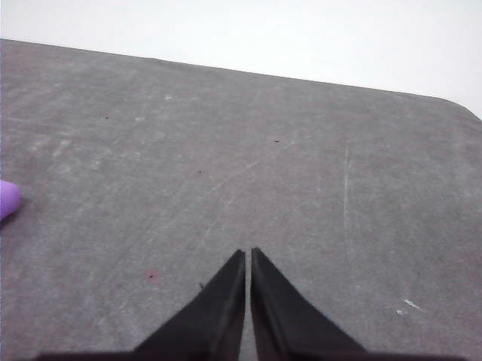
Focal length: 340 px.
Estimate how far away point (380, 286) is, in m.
0.27
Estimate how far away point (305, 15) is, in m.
0.63
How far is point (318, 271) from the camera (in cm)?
27.3
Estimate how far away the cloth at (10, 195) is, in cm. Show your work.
Physical size ~ 2.6 cm
Edge pixels: (10, 182), (10, 214)
Size in the image = 214 - 182 = 32 px
Distance from the camera = focal length * physical size / size in the image = 340 * 2.6 / 32 = 27.6 cm
